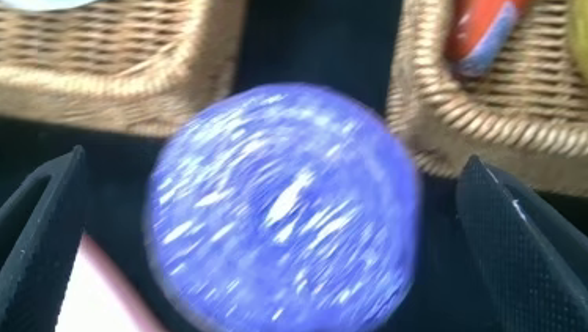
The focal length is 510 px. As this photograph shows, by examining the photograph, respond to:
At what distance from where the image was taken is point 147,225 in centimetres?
22.6

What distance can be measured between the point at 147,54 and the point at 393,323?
0.540 feet

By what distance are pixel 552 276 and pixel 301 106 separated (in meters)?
0.06

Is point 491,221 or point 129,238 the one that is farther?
point 129,238

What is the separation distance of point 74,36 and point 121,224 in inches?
3.71

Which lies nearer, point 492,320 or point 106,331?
point 106,331

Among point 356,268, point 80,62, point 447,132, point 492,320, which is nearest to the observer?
point 356,268

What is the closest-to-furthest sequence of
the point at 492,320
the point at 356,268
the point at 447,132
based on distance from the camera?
the point at 356,268
the point at 447,132
the point at 492,320

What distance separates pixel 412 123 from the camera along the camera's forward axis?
0.20 metres

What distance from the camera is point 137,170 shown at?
0.23 m

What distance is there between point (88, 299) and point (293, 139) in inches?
4.88

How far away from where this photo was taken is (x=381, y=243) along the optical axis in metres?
0.12

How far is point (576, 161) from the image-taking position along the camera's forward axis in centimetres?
18.3

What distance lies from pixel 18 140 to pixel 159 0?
9.7cm

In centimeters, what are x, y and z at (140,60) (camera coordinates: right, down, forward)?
(-7.3, -5.0, 23.8)

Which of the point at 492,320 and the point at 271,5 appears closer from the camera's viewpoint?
the point at 492,320

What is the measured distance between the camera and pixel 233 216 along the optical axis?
0.380 ft

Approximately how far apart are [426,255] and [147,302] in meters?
0.12

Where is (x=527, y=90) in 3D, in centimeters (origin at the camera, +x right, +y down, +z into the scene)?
(9.9, -3.2, 23.3)

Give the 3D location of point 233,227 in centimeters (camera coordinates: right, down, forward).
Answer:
(-1.4, 1.4, 11.5)

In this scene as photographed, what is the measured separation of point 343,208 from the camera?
4.58 inches

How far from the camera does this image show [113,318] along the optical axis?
192 mm

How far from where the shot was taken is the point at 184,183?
0.12 meters
